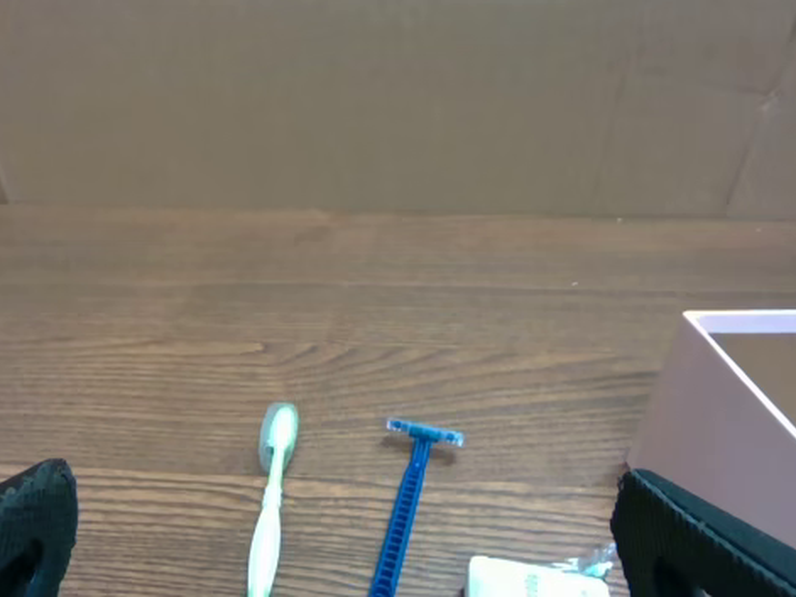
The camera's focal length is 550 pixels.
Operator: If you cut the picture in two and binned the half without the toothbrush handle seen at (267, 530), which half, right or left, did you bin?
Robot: Right
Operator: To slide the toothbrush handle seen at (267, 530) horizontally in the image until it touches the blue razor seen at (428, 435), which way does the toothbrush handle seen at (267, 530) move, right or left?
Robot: Right
